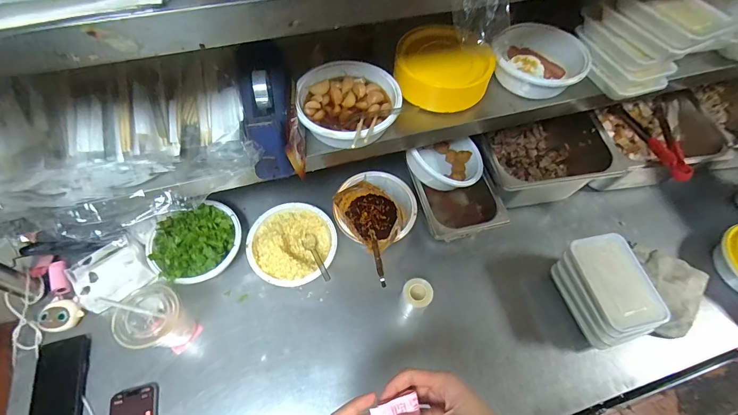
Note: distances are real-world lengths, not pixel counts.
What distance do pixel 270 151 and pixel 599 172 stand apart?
0.629 metres

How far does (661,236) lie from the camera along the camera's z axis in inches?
31.50

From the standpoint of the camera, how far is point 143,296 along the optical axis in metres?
0.547

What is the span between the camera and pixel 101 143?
0.497m

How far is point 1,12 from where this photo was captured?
299 millimetres

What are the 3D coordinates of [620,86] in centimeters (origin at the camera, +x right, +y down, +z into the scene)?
(44.5, -21.4, 62.2)

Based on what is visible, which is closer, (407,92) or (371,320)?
(407,92)

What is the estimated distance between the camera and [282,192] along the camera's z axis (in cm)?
80.5

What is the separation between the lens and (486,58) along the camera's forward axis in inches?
23.21

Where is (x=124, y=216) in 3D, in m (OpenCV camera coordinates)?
(-0.369, 0.014, 0.529)

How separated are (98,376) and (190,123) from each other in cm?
46.5

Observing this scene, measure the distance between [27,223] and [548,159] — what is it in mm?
975

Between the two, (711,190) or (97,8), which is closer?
(97,8)

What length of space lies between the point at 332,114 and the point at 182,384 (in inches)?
20.99

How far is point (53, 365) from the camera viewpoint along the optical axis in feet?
1.985

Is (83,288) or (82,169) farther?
(83,288)

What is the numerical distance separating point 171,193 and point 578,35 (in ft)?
2.459

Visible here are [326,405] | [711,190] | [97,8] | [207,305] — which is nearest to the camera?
[97,8]

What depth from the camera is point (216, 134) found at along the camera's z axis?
543 millimetres

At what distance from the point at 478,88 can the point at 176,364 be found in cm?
72.8

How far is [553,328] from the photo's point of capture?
0.743 meters

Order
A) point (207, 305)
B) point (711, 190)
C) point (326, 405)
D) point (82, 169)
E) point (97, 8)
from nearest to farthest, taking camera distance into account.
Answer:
point (97, 8) < point (82, 169) < point (326, 405) < point (207, 305) < point (711, 190)

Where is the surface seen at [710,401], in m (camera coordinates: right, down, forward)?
(1.338, 0.761, 1.375)
